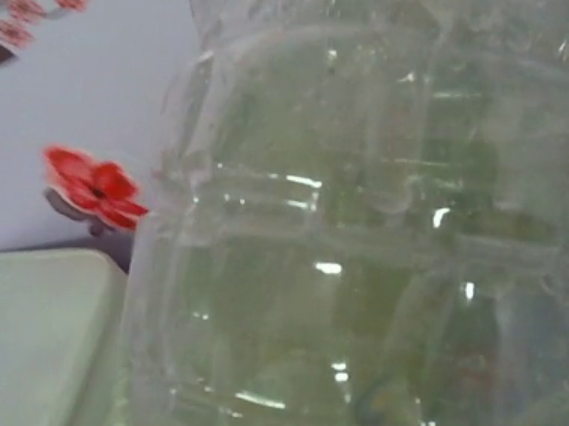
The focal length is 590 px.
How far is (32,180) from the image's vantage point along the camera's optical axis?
527mm

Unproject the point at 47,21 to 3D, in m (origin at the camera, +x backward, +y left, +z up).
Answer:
(-0.413, 0.157, 0.127)

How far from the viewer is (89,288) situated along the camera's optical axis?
498mm

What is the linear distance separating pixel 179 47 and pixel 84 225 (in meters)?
0.23

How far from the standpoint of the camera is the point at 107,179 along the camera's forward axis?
1.732 feet

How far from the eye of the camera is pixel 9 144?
1.628 ft

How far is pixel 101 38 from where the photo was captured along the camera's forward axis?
0.42 meters

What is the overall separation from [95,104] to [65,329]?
0.18 metres

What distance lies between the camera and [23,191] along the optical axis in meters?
0.54

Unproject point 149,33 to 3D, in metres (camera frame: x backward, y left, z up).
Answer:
(-0.419, 0.092, 0.123)

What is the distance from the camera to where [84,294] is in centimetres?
49.7

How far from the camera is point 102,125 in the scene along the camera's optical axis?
0.48m

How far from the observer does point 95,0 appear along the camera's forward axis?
0.40 metres

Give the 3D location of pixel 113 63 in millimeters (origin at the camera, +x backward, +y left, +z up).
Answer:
(-438, 121, 106)
